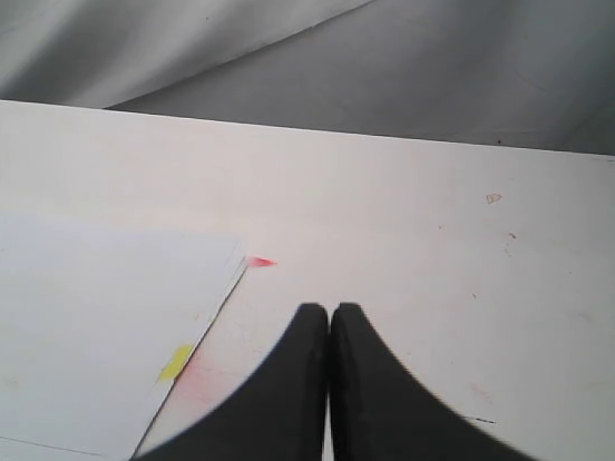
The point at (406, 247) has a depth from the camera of 474 mm.
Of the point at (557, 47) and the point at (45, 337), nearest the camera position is the point at (45, 337).
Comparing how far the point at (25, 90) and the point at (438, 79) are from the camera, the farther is the point at (25, 90).
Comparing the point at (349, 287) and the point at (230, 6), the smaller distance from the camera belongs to the point at (349, 287).
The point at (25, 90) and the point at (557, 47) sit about 963 mm from each other.
